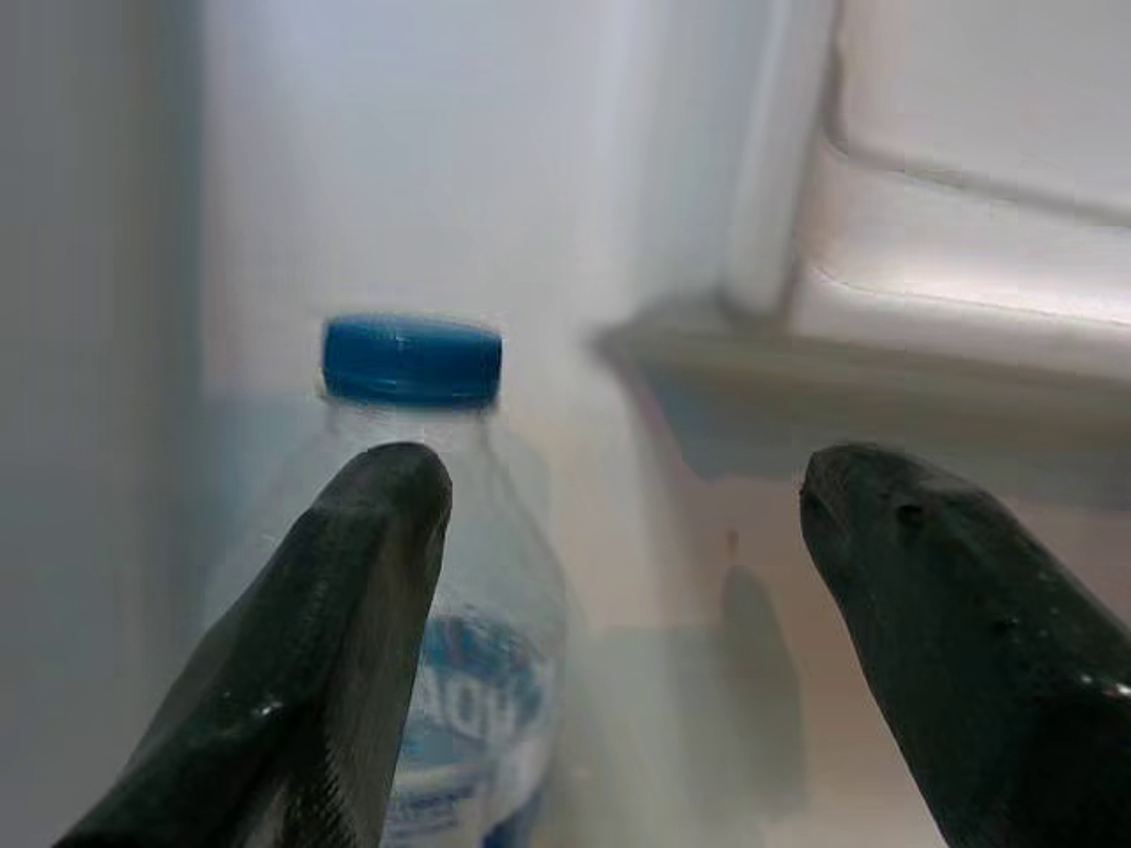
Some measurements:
> Let me know the depth of the blue cap.
A. 22.9 cm
B. 11.4 cm
C. 46.0 cm
D. 92.4 cm
B
> Determine whether the blue cap is narrower than 3 cm.
A. Yes
B. No
A
